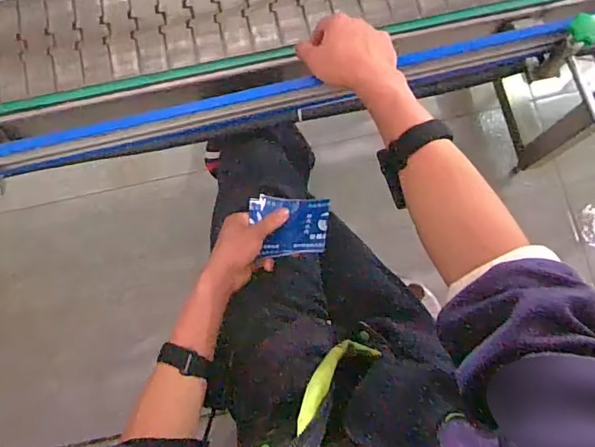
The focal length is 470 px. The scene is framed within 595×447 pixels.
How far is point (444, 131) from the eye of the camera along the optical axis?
479mm

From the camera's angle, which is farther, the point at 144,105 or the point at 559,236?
the point at 559,236

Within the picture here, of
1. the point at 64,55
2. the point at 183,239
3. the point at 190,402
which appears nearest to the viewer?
the point at 190,402

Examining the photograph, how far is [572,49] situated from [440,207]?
30.5 centimetres

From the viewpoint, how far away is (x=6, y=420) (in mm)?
1281

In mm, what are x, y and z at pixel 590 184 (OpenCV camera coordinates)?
(817, -110, 1330)

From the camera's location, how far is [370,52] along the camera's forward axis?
0.504 m

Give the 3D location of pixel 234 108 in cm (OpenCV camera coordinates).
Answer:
(-8.1, -14.8, 60.7)

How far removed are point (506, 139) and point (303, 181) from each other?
0.845 metres

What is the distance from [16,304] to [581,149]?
64.99 inches

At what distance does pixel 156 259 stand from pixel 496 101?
3.502ft

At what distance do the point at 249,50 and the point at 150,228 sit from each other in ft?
2.711

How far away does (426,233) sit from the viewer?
0.450 metres

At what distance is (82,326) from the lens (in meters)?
1.350

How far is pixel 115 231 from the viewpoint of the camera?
4.460 feet

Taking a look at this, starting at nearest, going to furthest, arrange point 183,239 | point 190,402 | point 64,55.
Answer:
point 190,402 < point 64,55 < point 183,239

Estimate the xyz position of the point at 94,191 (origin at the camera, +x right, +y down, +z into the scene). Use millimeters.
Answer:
(-591, -93, 1360)

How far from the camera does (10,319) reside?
1340 millimetres

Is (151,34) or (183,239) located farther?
(183,239)

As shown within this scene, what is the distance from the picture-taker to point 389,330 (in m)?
0.617

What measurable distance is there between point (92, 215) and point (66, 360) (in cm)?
42.0

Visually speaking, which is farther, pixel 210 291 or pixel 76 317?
pixel 76 317

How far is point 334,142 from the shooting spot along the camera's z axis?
4.528 ft
